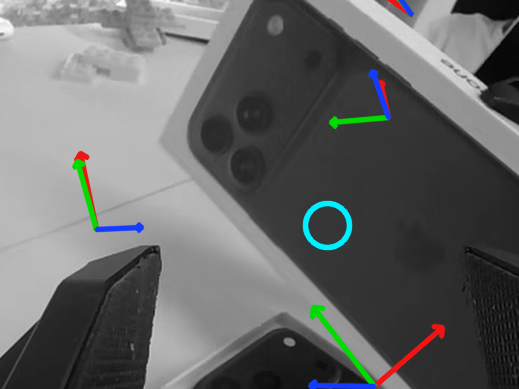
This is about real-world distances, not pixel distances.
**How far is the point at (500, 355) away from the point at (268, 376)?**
It's about 0.182 m.

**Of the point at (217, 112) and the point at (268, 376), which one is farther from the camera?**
That's the point at (268, 376).

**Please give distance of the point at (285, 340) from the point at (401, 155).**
Close to 0.140 m.

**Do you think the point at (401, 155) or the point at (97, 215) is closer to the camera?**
Going with the point at (401, 155).

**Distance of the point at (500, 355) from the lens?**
Roughly 0.088 m from the viewpoint.

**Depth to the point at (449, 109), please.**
Estimated at 0.165 m.

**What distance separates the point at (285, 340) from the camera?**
Somewhere near 0.280 m.

